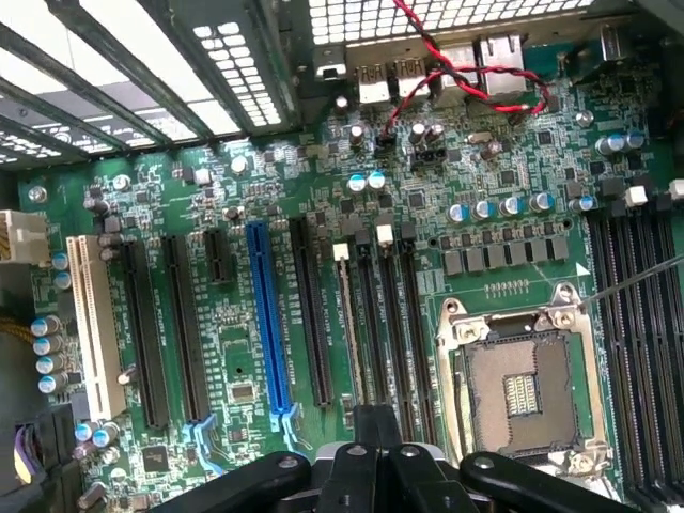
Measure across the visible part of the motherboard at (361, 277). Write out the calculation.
Real size ≈ 29.3 cm
Opposite edges: (32, 285), (633, 272)
Size in the image = √((633 − 32)² + (285 − 272)²) = 601 px
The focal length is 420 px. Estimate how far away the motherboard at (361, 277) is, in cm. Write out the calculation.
Depth = focal length × real size ÷ size in the image = 420 × 29.3 ÷ 601 = 20.5 cm
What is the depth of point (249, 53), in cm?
12.8
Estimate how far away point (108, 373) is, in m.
0.19
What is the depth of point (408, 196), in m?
0.20
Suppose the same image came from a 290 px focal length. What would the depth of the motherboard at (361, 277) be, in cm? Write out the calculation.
Depth = focal length × real size ÷ size in the image = 290 × 29.3 ÷ 601 = 14.1 cm
